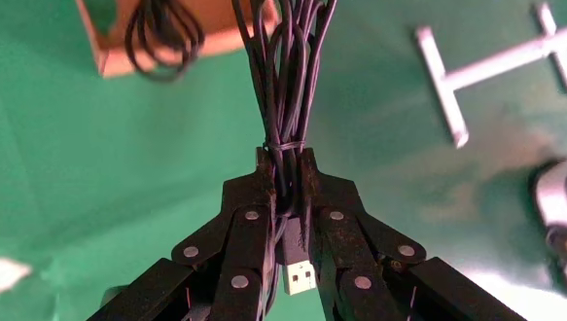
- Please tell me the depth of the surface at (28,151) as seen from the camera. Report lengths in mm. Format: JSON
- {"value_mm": 353}
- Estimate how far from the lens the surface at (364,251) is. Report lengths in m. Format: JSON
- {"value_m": 0.100}
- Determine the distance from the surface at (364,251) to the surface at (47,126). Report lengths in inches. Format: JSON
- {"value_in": 13.9}
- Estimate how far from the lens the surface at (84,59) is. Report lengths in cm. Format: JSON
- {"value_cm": 38.9}
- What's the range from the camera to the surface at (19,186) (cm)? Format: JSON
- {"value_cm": 34.5}
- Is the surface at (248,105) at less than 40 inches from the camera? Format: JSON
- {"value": true}
